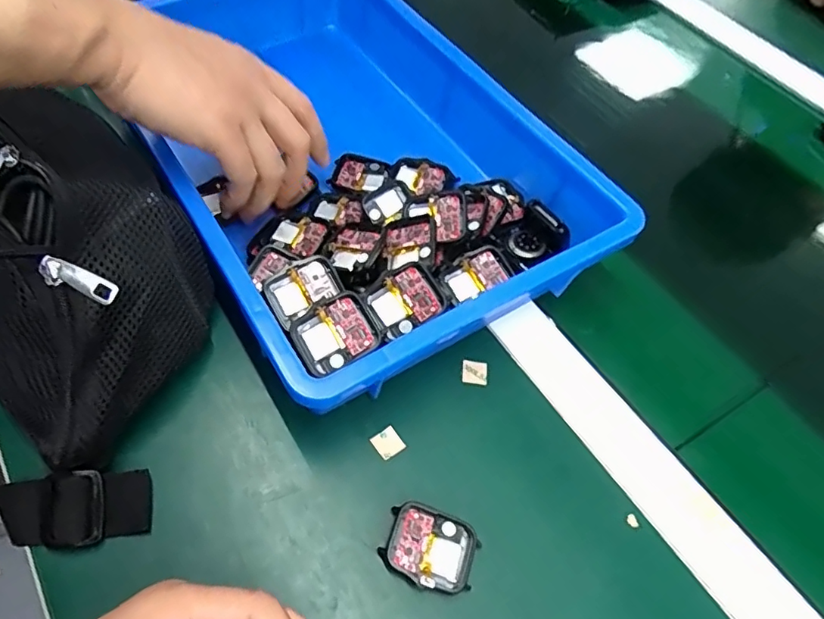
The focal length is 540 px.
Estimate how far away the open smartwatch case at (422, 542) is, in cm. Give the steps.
Endpoints: (378, 549), (468, 580)
Actual span: about 5.1 cm
Apparent span = sqrt((468 - 378)^2 + (580 - 549)^2) = 95 px
Depth = focal length * actual span / apparent span = 540 * 5.1 / 95 = 29.0 cm
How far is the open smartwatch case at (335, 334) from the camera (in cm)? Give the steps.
Endpoints: (298, 354), (367, 314)
Actual span: about 4.3 cm
Apparent span = sqrt((367 - 298)^2 + (354 - 314)^2) = 80 px
Depth = focal length * actual span / apparent span = 540 * 4.3 / 80 = 29.0 cm
